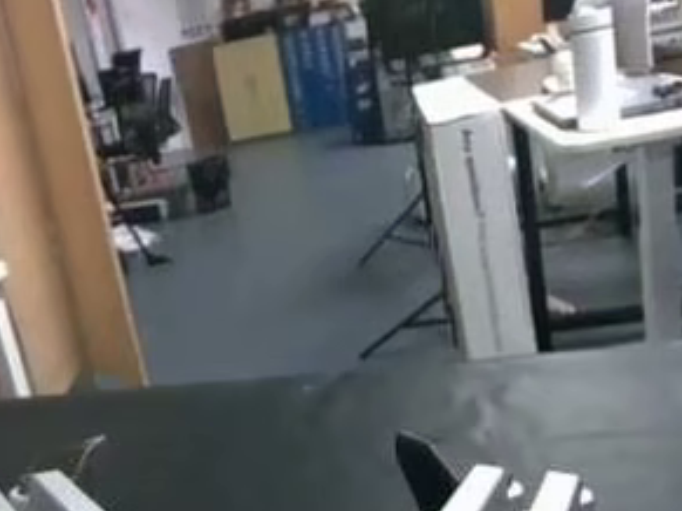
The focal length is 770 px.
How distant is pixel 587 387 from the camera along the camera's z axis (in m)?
0.562

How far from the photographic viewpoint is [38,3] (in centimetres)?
217.1

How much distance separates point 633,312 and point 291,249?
1925 mm

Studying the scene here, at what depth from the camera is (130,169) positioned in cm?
593.0

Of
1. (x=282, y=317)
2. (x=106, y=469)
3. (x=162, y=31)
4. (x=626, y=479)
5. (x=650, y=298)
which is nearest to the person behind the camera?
(x=626, y=479)

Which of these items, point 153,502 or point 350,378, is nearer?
point 153,502

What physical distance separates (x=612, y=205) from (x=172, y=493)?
340.4 cm

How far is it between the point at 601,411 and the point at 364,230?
349.0 cm

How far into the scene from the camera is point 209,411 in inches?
24.27

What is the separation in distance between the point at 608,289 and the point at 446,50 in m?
1.101

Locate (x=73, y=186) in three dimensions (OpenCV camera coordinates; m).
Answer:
(-0.827, -0.215, 2.298)

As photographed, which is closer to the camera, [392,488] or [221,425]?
[392,488]

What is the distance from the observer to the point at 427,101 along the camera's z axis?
154.5 cm

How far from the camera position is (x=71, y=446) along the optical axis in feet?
1.947

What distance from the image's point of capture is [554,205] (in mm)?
3745

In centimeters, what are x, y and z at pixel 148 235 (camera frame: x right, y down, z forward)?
(-123.0, -12.7, 480.6)

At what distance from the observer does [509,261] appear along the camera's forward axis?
1317 millimetres

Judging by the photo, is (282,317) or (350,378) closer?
(350,378)

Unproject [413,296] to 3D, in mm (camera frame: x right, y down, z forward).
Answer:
(262, 157, 3010)

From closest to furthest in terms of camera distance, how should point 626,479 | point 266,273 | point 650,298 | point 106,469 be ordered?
point 626,479, point 106,469, point 650,298, point 266,273

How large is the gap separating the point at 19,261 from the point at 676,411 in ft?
6.712

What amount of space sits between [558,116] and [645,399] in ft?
3.355

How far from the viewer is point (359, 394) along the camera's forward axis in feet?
1.984
